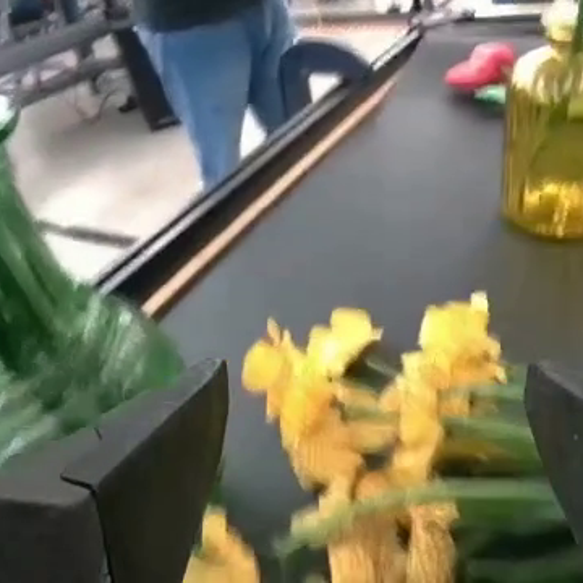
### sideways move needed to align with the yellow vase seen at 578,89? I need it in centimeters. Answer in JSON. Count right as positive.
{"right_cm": 9.8}

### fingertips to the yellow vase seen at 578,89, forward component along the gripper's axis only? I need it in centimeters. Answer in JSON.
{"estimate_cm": 15.3}

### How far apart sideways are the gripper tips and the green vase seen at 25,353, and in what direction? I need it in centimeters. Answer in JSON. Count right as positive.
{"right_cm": -7.6}

